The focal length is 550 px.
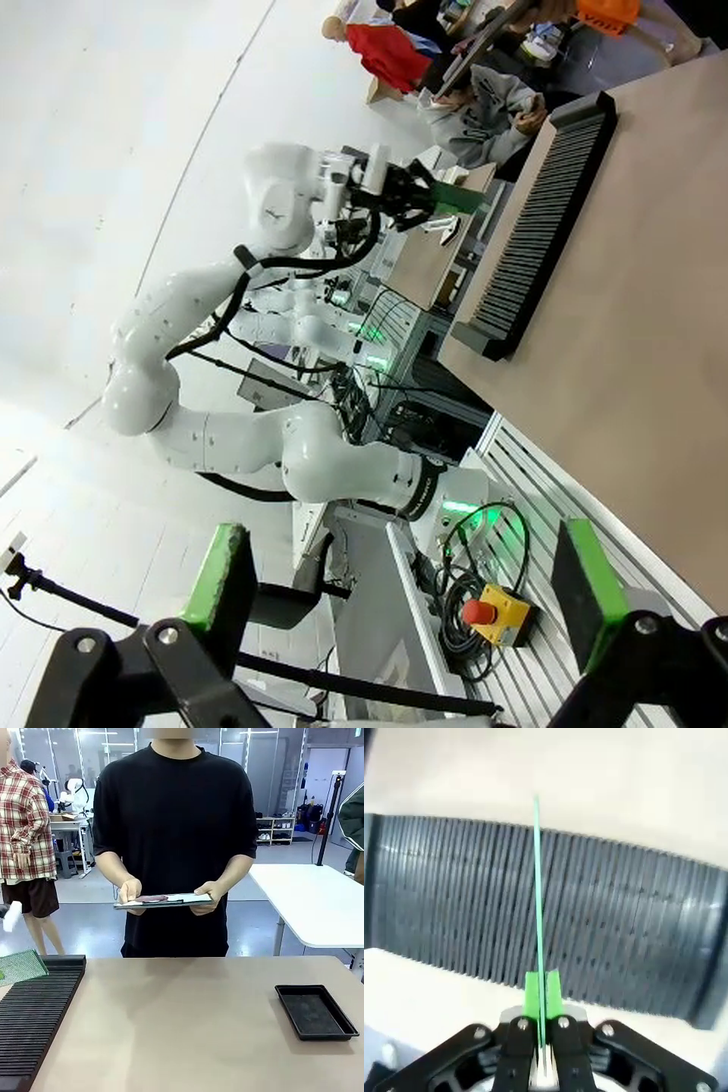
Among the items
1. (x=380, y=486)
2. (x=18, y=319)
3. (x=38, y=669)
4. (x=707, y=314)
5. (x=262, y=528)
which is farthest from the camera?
(x=18, y=319)

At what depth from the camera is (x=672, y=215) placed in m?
0.556

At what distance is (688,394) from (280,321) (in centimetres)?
177.4

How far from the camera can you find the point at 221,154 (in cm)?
471.9

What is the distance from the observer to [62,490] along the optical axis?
11.178 feet

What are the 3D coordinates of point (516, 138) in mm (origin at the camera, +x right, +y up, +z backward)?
(663, 997, -2206)

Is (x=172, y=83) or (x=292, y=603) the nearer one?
(x=292, y=603)

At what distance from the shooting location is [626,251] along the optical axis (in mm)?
628

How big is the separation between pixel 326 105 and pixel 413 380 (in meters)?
3.603

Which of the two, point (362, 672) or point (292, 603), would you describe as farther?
point (292, 603)

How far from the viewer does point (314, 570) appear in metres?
2.739

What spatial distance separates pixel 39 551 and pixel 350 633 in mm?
2501

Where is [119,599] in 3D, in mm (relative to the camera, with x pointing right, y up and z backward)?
(-1437, -1365, -2773)

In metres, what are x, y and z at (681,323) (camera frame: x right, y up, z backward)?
(0.321, 0.042, -0.488)

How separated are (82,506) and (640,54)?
4580mm

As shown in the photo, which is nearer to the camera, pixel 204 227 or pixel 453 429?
pixel 453 429

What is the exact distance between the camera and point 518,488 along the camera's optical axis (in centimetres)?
93.3

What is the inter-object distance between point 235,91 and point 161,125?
0.756 metres

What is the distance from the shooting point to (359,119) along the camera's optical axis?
4.839 m

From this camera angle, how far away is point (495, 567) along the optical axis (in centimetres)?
88.7

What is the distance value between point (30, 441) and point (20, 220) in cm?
225.9

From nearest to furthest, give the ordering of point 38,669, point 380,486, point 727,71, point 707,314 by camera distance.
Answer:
1. point 707,314
2. point 727,71
3. point 380,486
4. point 38,669

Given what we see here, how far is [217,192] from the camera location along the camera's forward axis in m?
4.800
